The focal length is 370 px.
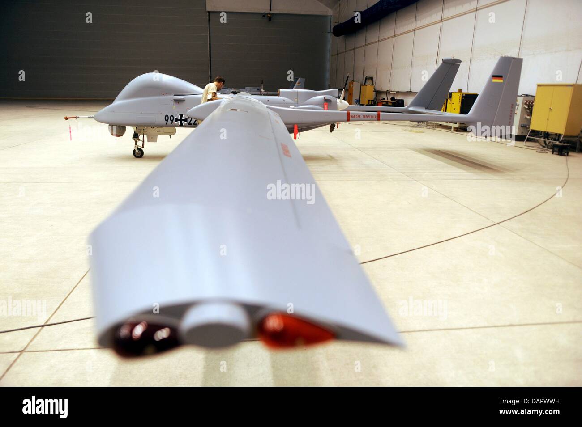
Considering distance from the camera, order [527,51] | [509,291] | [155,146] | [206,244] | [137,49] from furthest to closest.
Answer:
[137,49] → [527,51] → [155,146] → [509,291] → [206,244]

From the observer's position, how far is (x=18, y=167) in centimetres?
757

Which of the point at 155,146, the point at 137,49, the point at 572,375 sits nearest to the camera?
the point at 572,375

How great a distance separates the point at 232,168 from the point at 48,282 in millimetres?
2970

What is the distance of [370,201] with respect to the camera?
19.5 ft

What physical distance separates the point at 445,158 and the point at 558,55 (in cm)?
594

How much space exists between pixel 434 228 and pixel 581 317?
2.02m

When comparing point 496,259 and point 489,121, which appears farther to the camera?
point 489,121

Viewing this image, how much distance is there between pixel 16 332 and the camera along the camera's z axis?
2.66 metres

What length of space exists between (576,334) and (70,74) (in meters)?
38.4

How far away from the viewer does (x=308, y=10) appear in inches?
1334

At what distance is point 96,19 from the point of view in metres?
31.2

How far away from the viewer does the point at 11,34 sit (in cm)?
3062

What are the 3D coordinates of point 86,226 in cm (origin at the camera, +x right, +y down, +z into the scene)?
(-257, 16, 469)

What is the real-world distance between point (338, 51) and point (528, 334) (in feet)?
117

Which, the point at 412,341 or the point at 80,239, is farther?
the point at 80,239

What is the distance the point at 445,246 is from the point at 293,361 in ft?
8.55

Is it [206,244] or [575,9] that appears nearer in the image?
[206,244]

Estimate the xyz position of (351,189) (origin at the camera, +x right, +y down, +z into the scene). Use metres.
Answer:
(1.08, -0.42, 6.62)

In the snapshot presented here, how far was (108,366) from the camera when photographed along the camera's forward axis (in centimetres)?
236

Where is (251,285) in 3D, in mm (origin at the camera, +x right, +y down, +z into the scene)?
(-78, 144, 743)

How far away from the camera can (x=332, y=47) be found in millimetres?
35750

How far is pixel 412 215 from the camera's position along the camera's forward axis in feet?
17.5
